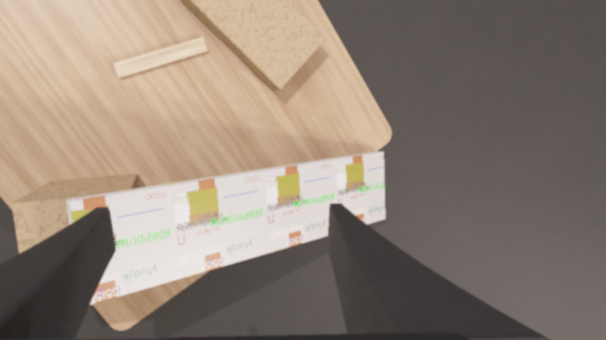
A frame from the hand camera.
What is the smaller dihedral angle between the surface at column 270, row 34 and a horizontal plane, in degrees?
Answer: approximately 0°
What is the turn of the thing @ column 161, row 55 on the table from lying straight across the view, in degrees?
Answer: approximately 17°
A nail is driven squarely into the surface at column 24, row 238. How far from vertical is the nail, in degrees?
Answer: approximately 0°
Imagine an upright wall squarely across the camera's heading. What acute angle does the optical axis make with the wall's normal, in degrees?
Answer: approximately 72°
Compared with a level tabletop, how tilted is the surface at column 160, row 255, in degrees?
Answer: approximately 24°
